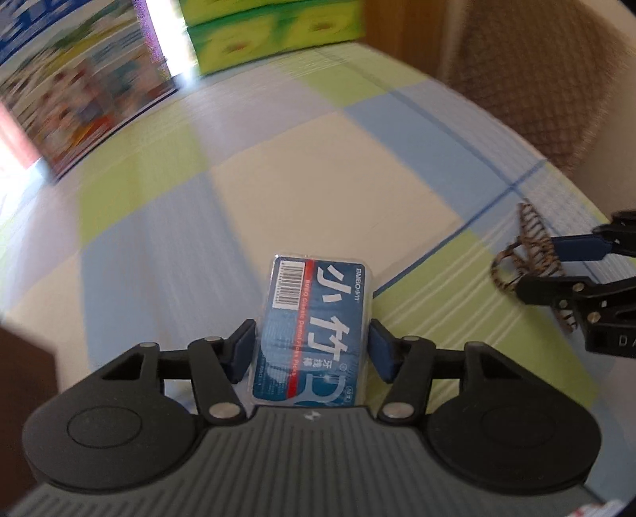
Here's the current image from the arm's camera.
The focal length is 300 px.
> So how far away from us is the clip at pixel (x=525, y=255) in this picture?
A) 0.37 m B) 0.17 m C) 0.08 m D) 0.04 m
B
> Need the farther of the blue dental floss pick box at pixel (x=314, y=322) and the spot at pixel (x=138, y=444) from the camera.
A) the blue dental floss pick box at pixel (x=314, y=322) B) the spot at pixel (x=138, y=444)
A
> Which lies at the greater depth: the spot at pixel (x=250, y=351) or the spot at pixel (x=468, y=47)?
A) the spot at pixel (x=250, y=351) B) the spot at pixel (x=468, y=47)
B
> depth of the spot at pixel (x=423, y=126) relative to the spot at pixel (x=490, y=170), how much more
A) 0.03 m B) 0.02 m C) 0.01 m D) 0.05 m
A
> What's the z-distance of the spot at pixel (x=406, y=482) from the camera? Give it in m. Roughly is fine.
0.04 m
